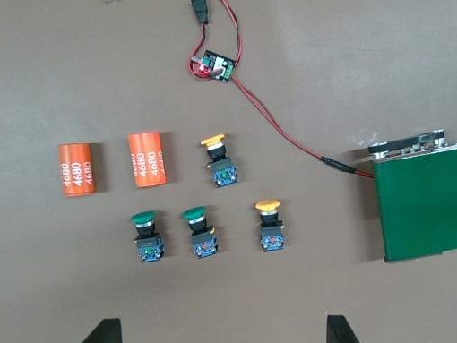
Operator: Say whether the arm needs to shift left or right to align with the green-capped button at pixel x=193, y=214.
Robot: Left
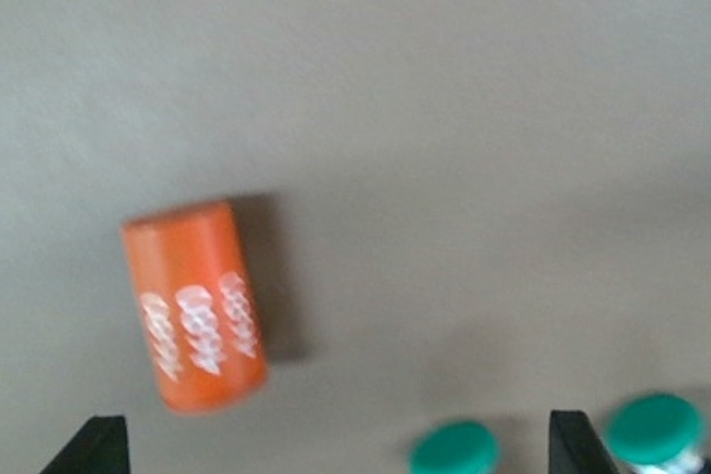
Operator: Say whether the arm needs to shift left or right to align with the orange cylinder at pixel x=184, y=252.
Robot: Left
